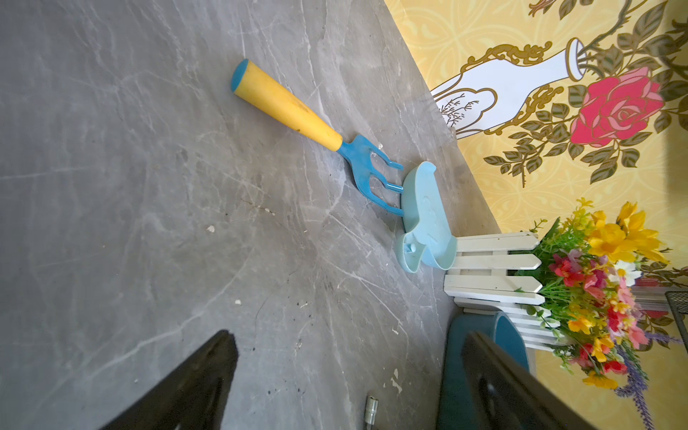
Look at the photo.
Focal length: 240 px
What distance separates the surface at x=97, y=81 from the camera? Approx. 5.2 in
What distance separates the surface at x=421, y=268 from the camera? Approx. 13.2 in
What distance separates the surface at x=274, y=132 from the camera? Approx. 8.1 in
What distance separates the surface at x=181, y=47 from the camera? Approx. 6.5 in
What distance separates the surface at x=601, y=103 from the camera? Approx. 15.8 in
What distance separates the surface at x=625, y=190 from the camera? Approx. 19.0 in
